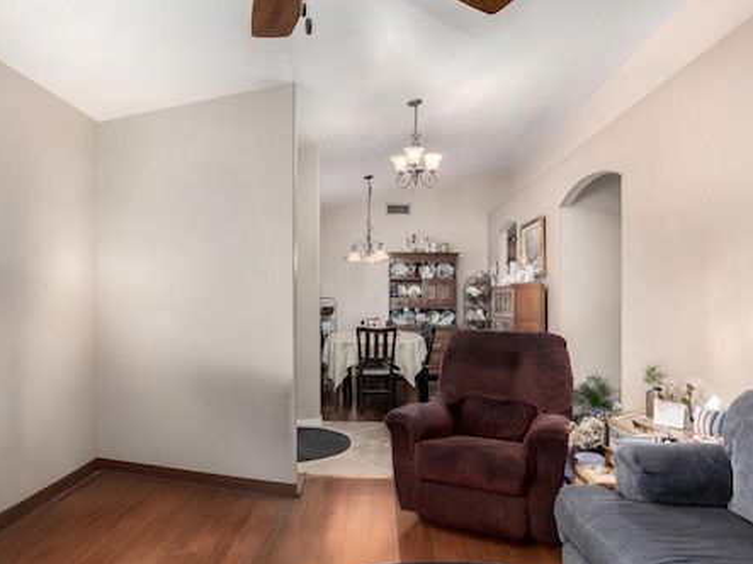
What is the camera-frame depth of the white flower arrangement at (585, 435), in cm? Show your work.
Edge pixels: (568, 435), (607, 435)
Physical span across the line of sight ≈ 19.7 cm
Span in the image = 607 − 568 = 39 px
Focal length ≈ 520 px
Distance = focal length × physical span ÷ span in the image = 520 × 19.7 ÷ 39 = 262.7 cm
